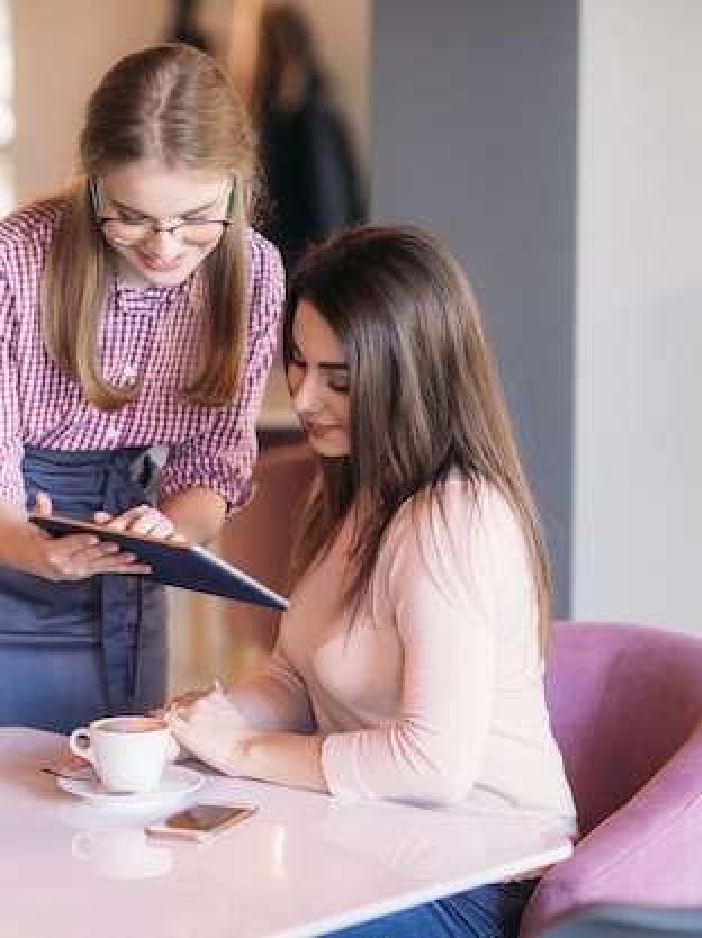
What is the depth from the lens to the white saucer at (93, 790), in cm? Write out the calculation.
Opposite edges: (58, 787), (204, 782)
Physical size parallel to the image plane ≈ 16.0 cm
Apparent size = √((204 − 58)² + (787 − 782)²) = 146 px
Focal length ≈ 2170 px
Distance from the camera = focal length × physical size ÷ apparent size = 2170 × 16.0 ÷ 146 = 237.8 cm
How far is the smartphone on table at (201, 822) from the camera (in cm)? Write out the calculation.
Opposite edges: (144, 832), (257, 807)
Physical size parallel to the image plane ≈ 12.0 cm
Apparent size = √((257 − 144)² + (832 − 807)²) = 116 px
Distance from the camera = focal length × physical size ÷ apparent size = 2170 × 12.0 ÷ 116 = 224.5 cm
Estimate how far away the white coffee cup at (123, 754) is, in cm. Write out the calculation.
Opposite edges: (69, 746), (178, 746)
Physical size parallel to the image plane ≈ 11.8 cm
Apparent size = 178 − 69 = 109 px
Distance from the camera = focal length × physical size ÷ apparent size = 2170 × 11.8 ÷ 109 = 234.9 cm
